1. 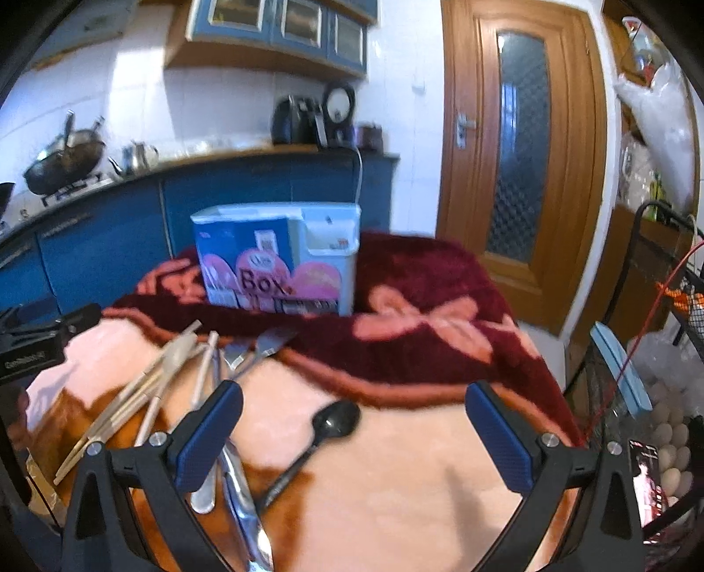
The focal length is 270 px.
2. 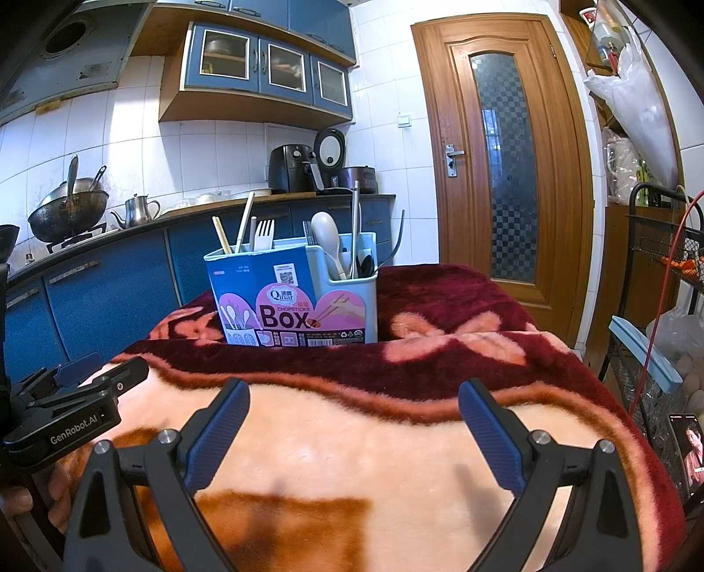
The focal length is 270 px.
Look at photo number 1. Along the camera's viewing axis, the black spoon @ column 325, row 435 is 15.7 cm out.
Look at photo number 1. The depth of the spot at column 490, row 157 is 105.9 cm.
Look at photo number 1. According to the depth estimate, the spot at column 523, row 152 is 95.3 cm from the camera.
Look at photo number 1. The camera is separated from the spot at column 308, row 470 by 13.9 cm.
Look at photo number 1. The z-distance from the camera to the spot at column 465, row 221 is 129.3 cm.
